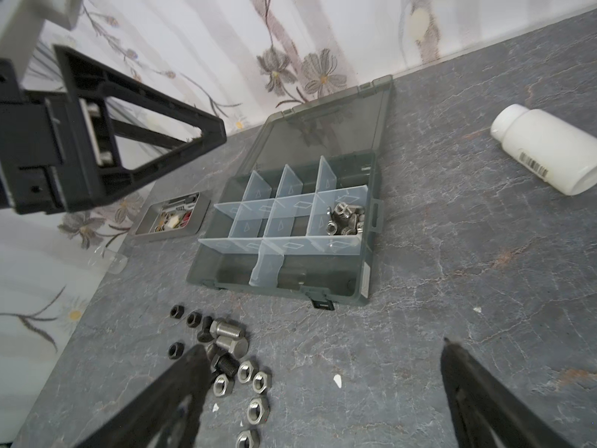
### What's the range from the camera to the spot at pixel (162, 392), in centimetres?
8.1

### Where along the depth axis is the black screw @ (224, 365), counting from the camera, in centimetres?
35.5

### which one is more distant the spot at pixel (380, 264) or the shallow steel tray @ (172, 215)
shallow steel tray @ (172, 215)

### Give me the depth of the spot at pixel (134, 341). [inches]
20.1

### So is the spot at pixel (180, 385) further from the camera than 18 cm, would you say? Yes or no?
no

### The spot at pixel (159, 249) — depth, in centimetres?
62.0

